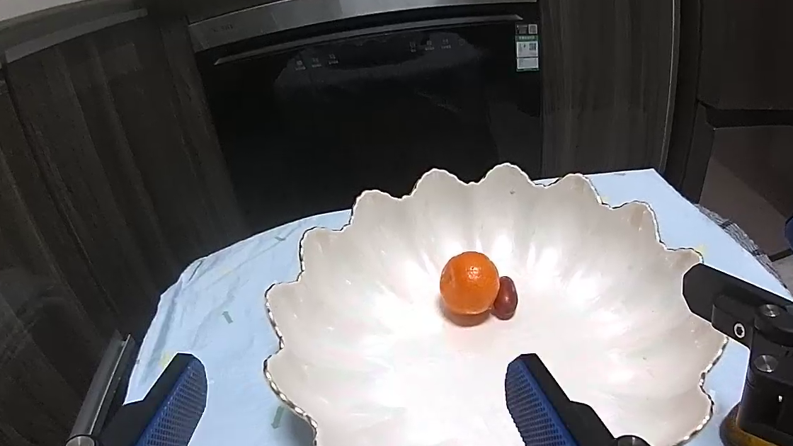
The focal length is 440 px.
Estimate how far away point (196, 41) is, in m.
0.634
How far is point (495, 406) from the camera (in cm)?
24.3
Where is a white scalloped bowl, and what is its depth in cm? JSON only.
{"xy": [397, 388], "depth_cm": 26.7}
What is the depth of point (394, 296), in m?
0.329
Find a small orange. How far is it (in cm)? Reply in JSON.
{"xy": [468, 283], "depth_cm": 28.7}
